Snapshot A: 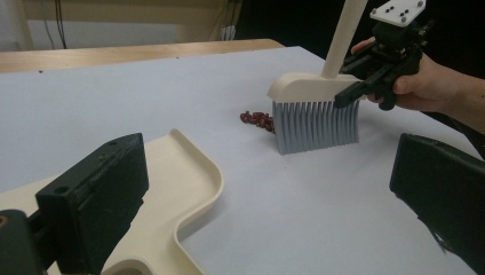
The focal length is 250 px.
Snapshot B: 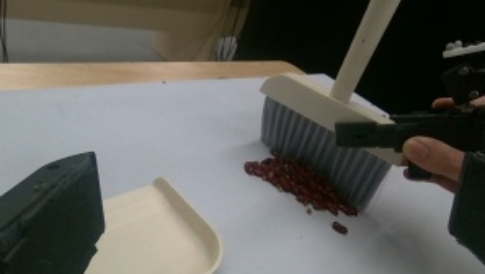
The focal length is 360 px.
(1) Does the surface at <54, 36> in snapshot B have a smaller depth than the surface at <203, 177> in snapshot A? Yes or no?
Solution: No.
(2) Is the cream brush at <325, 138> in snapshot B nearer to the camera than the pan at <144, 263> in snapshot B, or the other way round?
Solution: pan
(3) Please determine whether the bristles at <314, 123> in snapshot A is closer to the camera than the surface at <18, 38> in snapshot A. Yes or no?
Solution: Yes.
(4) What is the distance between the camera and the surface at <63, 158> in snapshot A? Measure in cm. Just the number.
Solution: 22.2
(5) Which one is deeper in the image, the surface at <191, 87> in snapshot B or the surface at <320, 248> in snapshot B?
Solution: surface at <191, 87> in snapshot B
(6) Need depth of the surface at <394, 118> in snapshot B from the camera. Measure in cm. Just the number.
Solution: 32.9
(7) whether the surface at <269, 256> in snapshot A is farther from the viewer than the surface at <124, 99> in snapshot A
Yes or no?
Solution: No.
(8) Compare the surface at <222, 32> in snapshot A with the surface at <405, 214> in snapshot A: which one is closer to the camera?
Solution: surface at <405, 214> in snapshot A
